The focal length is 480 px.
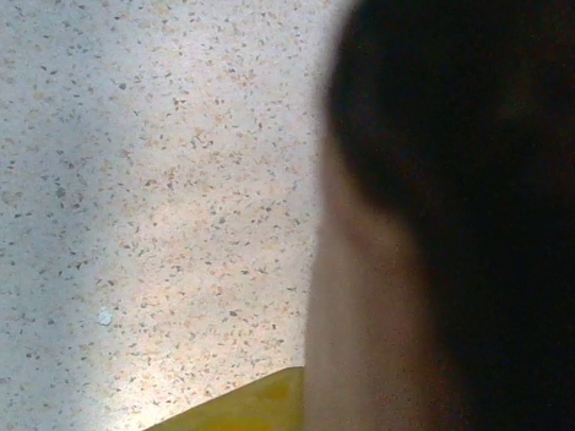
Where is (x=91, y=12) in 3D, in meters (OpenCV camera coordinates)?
(-0.097, -0.100, 0.240)

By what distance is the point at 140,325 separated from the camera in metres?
0.273

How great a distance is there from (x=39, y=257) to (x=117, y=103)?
8.8 cm

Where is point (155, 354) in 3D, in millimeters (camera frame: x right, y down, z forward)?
(-76, 80, 279)

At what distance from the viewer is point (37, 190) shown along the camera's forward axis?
0.243 meters

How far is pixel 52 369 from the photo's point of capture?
259mm

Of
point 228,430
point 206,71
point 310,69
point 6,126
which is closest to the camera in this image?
point 228,430

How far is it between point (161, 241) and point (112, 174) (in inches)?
1.77

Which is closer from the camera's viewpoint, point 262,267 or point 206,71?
point 206,71

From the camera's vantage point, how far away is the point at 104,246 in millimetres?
259

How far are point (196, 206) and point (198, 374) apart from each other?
10.3 cm

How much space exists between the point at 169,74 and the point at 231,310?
141 millimetres

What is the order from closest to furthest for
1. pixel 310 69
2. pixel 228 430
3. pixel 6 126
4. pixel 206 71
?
pixel 228 430
pixel 6 126
pixel 206 71
pixel 310 69

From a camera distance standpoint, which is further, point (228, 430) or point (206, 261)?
point (206, 261)

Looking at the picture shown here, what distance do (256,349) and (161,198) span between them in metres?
0.113

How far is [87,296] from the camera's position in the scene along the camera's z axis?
10.24 inches

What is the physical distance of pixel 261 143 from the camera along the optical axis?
28.4 cm

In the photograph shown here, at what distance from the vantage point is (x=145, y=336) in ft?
0.903

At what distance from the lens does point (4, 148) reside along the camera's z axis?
23.5 cm

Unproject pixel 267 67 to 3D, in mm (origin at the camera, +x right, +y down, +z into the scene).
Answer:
(-11, -86, 279)

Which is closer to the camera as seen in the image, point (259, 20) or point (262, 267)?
point (259, 20)

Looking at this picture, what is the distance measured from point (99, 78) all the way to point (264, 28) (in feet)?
0.309

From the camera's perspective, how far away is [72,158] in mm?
247
